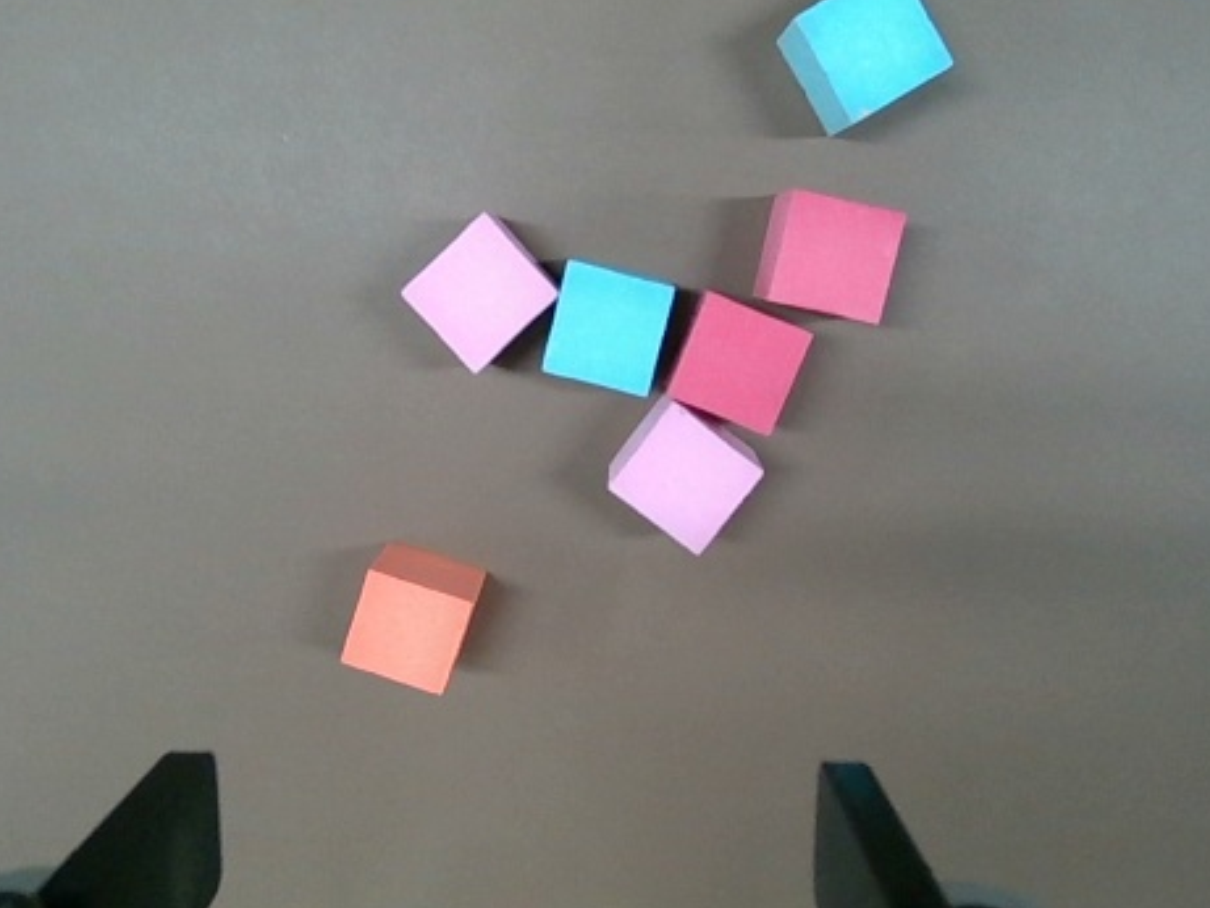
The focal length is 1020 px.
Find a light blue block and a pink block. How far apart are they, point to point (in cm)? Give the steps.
Light blue block: at (864, 45), depth ≈ 51.2 cm
Pink block: at (484, 287), depth ≈ 54.0 cm
Offset in the image plane ≈ 22.8 cm
Depth offset = 54.0 − 51.2 = 2.8 cm
Distance = √(offset in the image plane² + depth offset²) = √(22.8² + 2.8²) = 23.0 cm
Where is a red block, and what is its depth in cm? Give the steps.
Position in the image: (741, 360)
Edges: (685, 343), (792, 385)
Size in the image = √((792 − 685)² + (385 − 343)²) = 115 px
Physical size ≈ 6.2 cm
Distance = focal length × physical size ÷ size in the image = 1020 × 6.2 ÷ 115 = 55.0 cm
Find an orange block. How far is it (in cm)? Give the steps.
Position in the image: (421, 597)
Edges: (392, 677), (434, 552)
Size in the image = √((434 − 392)² + (677 − 552)²) = 132 px
Physical size ≈ 7.7 cm
Distance = focal length × physical size ÷ size in the image = 1020 × 7.7 ÷ 132 = 59.5 cm
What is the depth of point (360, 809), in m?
0.662
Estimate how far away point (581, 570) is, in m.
0.628
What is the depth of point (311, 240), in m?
0.596
